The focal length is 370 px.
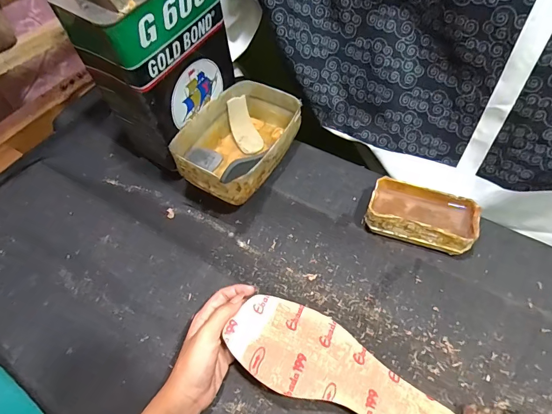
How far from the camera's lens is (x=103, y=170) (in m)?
0.598

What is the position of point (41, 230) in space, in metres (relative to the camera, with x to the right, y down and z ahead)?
(-0.323, 0.033, 0.509)

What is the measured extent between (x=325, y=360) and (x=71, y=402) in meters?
0.264

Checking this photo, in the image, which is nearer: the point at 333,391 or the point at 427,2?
the point at 333,391

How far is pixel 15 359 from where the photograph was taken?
40.7 cm

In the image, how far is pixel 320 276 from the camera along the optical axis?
47.9cm

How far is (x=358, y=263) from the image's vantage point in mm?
475

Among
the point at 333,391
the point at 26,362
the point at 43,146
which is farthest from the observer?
the point at 43,146

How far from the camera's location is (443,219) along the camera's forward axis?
0.465 metres

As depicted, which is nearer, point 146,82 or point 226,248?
point 146,82

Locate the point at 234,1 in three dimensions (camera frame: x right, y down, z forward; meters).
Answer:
(-0.072, -0.354, 0.636)

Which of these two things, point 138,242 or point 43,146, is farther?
point 43,146

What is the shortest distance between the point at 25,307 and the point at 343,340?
374 millimetres

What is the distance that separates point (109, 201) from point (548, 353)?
0.581m

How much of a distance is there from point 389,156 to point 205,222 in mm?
314

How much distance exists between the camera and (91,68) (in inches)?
17.70

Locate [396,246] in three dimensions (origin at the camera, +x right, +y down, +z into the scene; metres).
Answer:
(0.151, 0.050, 0.463)

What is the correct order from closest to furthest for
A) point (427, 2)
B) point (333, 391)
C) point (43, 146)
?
point (333, 391) < point (427, 2) < point (43, 146)

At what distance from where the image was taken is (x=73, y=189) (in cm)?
54.7

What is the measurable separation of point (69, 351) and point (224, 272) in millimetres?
190

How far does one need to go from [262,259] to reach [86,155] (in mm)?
346

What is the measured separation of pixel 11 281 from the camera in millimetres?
466

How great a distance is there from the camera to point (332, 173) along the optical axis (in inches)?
21.12
